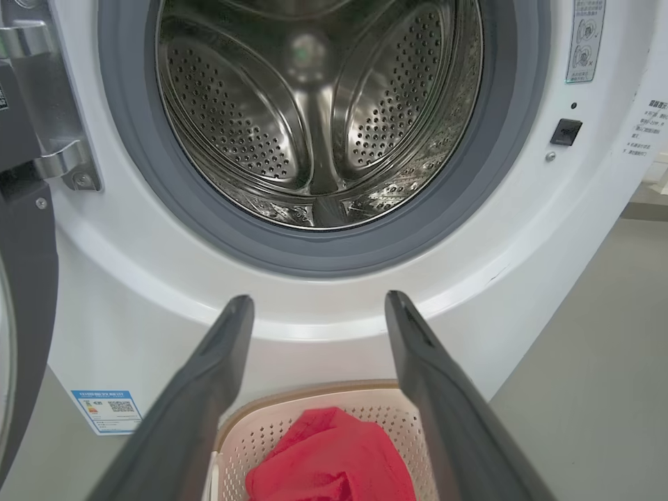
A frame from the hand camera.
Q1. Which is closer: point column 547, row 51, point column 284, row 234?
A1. point column 547, row 51

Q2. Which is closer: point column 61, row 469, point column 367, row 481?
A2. point column 367, row 481

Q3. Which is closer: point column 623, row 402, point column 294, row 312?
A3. point column 294, row 312

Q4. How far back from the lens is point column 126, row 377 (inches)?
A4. approx. 14.5 inches

